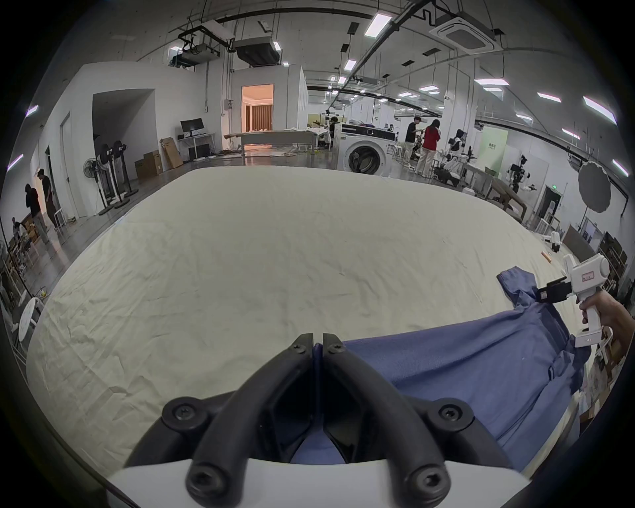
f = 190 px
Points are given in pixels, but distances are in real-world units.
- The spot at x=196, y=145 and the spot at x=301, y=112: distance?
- 3.74 m
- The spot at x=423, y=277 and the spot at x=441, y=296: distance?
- 0.05 m
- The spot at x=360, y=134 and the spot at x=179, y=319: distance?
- 2.02 m
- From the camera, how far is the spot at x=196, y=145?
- 4.14 m
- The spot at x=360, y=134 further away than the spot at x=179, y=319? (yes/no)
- Yes
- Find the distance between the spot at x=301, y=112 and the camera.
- 5.44 m
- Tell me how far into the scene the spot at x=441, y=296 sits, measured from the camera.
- 0.26 m
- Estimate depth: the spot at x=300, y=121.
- 5.57 m
